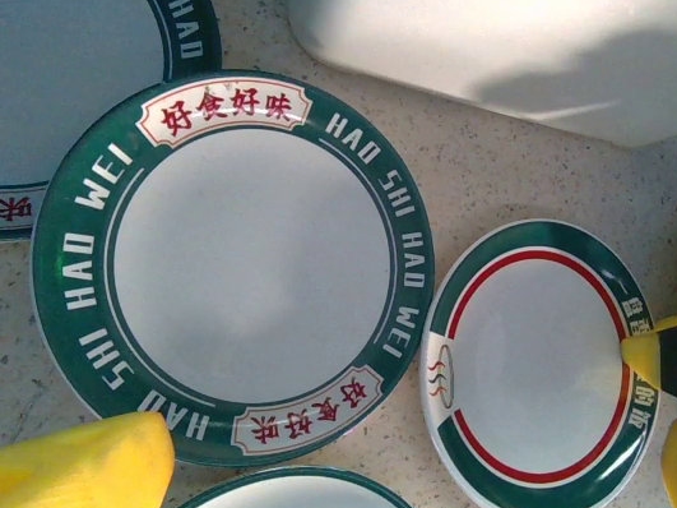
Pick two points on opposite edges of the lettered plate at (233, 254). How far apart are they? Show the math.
Real span: about 17.8 cm
Opposite edges: (57, 170), (410, 361)
Span in pixels = sqrt((410 - 57)^2 + (361 - 170)^2) = 401 px
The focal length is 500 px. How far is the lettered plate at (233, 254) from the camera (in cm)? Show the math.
Depth = focal length * real span / span in pixels = 500 * 17.8 / 401 = 22.2 cm
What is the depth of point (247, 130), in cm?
23.5
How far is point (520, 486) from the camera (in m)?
0.290
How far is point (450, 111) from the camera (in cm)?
31.1
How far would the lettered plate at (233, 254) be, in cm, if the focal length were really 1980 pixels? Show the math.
Depth = focal length * real span / span in pixels = 1980 * 17.8 / 401 = 87.9 cm
